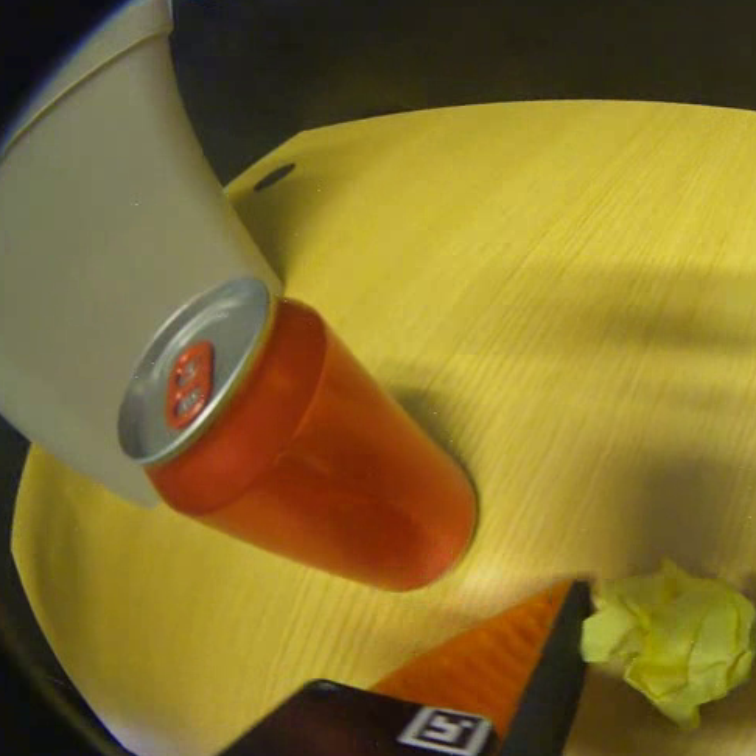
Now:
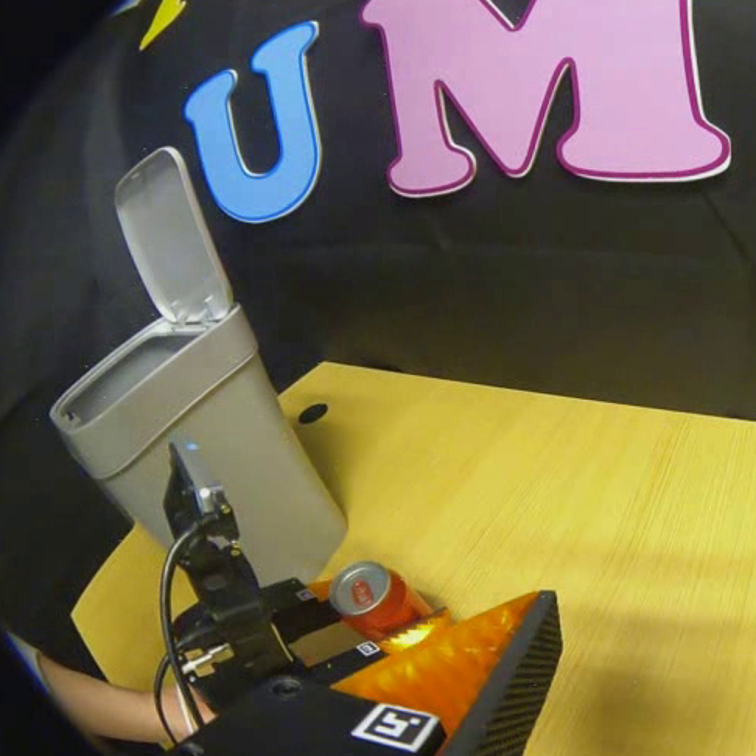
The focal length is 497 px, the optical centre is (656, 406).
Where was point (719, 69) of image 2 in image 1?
out of view
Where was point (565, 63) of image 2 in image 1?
out of view
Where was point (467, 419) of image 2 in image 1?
[508, 145]
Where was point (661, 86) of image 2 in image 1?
out of view
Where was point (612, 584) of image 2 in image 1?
out of view
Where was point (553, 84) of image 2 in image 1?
out of view
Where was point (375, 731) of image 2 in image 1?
on the gripper
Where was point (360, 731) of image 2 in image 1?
on the gripper
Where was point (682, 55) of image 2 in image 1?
out of view
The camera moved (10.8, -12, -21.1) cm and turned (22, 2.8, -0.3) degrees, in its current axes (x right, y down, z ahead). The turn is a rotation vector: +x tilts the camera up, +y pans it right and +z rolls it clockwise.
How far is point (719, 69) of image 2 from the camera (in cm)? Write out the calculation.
In image 1: out of view, so can't triangulate
Depth ≈ 31.1 cm
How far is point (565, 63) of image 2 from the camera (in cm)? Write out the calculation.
In image 1: out of view, so can't triangulate
Depth ≈ 32.7 cm
